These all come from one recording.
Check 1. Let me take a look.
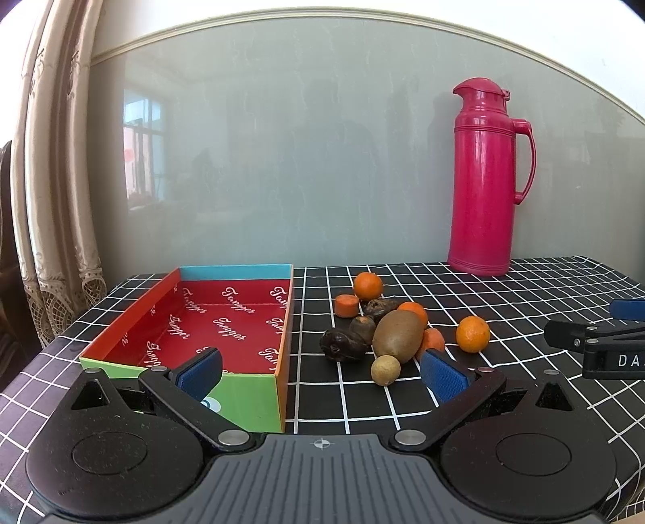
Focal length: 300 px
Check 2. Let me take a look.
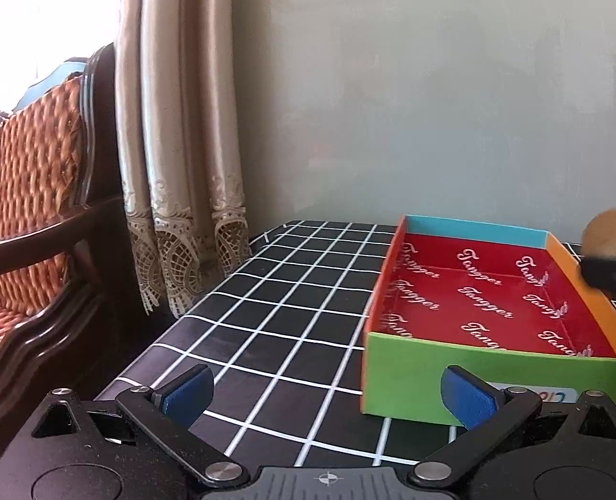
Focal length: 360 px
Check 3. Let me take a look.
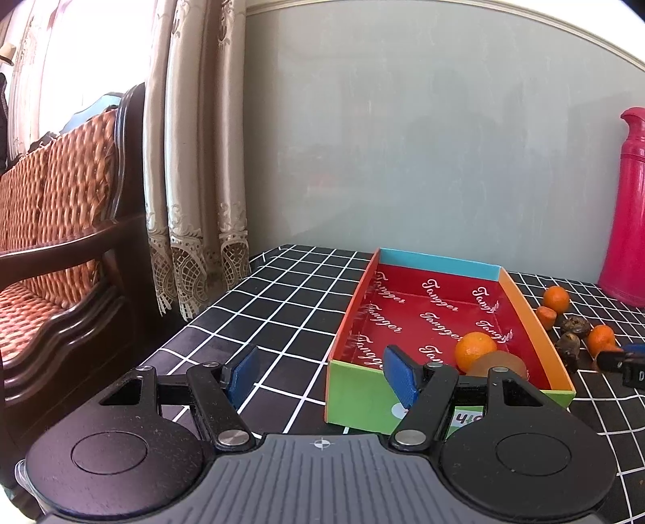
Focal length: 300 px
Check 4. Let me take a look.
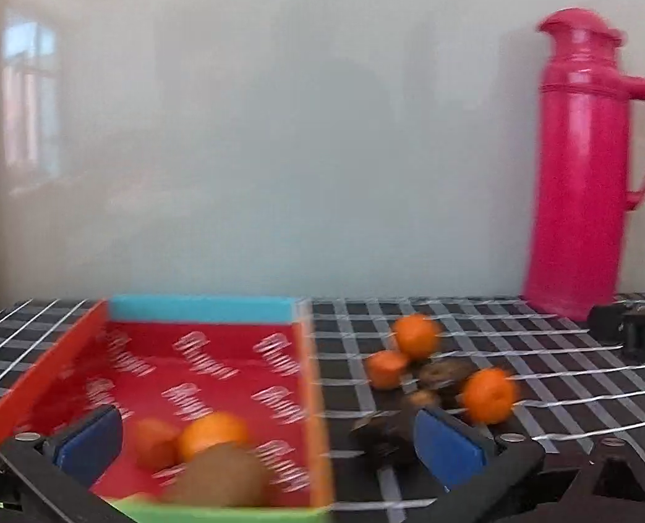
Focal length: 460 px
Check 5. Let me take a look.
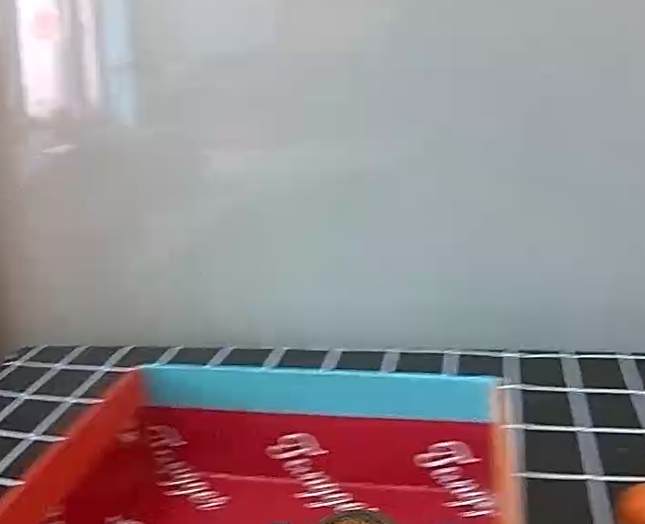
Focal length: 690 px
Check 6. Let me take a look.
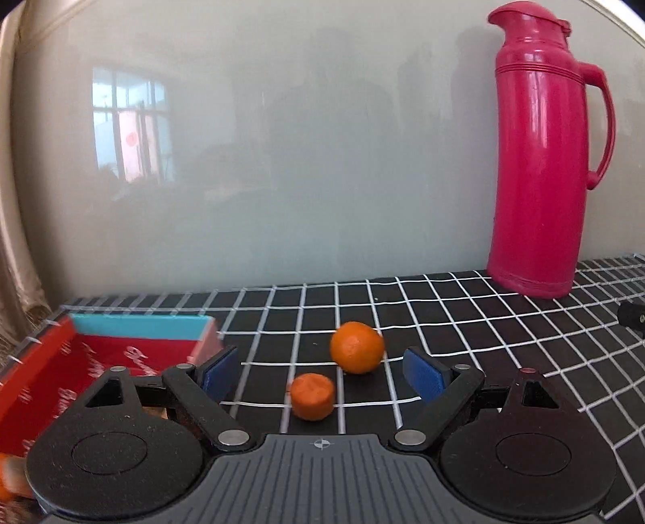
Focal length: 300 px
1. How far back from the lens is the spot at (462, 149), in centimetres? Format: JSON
{"answer_cm": 34}
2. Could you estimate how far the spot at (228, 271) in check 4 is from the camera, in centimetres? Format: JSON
{"answer_cm": 57}
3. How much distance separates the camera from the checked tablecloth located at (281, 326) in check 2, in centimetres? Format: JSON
{"answer_cm": 29}
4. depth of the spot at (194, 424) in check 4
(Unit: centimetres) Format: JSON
{"answer_cm": 23}
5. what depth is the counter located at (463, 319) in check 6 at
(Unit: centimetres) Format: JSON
{"answer_cm": 28}
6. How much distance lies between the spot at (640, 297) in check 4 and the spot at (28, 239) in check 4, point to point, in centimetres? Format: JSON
{"answer_cm": 89}
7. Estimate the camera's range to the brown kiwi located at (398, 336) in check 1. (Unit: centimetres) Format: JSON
{"answer_cm": 26}
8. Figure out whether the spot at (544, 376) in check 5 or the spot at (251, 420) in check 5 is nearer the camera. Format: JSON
{"answer": "spot at (251, 420) in check 5"}
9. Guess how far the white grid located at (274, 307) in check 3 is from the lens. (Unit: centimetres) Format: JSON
{"answer_cm": 35}
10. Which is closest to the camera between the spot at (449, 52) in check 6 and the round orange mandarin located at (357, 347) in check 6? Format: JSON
{"answer": "round orange mandarin located at (357, 347) in check 6"}
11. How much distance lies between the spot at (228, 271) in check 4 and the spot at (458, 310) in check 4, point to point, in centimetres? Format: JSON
{"answer_cm": 28}
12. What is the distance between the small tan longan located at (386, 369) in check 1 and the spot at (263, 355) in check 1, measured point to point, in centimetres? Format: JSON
{"answer_cm": 12}
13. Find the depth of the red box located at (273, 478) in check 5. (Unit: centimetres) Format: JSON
{"answer_cm": 31}
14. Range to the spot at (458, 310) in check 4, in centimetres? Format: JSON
{"answer_cm": 52}
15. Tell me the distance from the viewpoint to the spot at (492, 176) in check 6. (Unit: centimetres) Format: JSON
{"answer_cm": 36}
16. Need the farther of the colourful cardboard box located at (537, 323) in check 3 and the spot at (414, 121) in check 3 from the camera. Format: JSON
{"answer": "spot at (414, 121) in check 3"}
